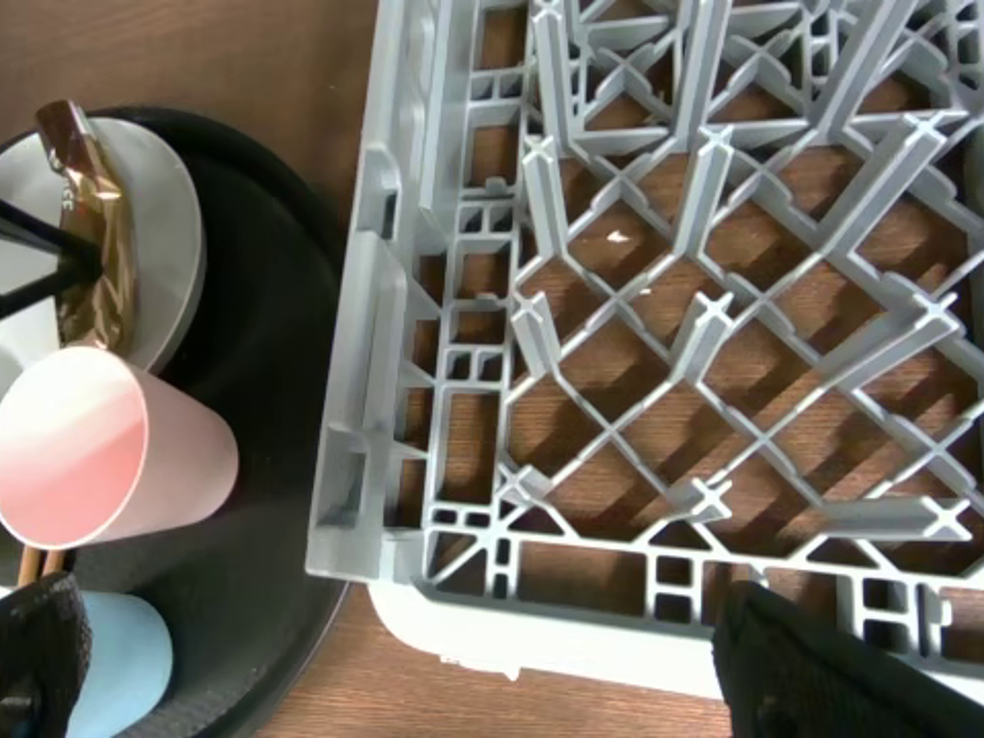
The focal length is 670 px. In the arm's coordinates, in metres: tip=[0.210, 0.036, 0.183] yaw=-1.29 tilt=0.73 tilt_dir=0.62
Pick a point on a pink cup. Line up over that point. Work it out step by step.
Pink cup: at (99, 462)
Spot straight below the gripper: (531, 563)
Gap right in the image ~ -0.173 m
Gap up in the image ~ 0.040 m
Image right, in the arm's axes = (cos(yaw), sin(yaw)) = (cos(-1.29), sin(-1.29)) = (0.277, -0.961)
Image up, in the arm's axes = (-sin(yaw), cos(yaw)) = (0.961, 0.277)
Move = gap right * image right + gap up * image up = -0.173 * (0.277, -0.961) + 0.040 * (0.961, 0.277) = (-0.009, 0.177) m
Goal = tip + move = (0.210, 0.036) + (-0.009, 0.177) = (0.201, 0.213) m
Length of the move = sqrt((-0.009)**2 + 0.177**2) = 0.177 m
Lined up before the move (within 0.02 m)? 0.177 >= 0.02, so no
